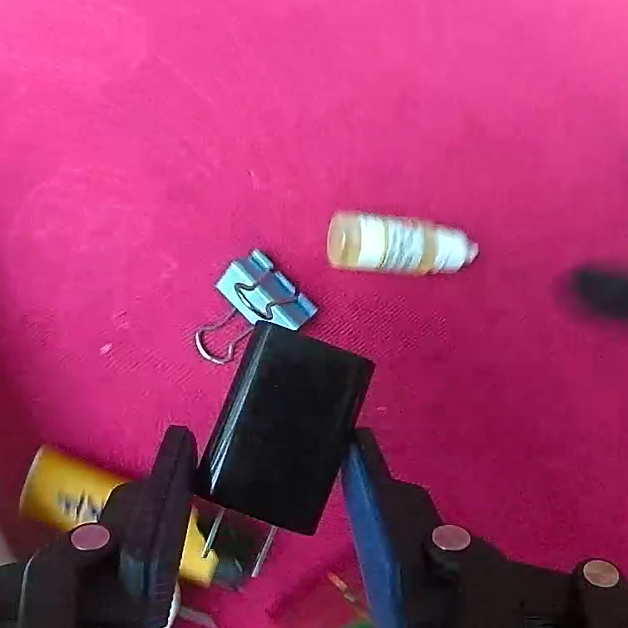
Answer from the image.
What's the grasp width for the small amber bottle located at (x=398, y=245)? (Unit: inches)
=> 0.9 inches
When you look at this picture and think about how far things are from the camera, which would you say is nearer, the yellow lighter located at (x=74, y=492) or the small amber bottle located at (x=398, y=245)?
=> the yellow lighter
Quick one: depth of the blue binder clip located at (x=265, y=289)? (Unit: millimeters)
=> 180 millimeters
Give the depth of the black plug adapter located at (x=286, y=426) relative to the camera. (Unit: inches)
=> 4.5 inches
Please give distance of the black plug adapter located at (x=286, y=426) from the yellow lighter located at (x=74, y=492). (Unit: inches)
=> 3.3 inches
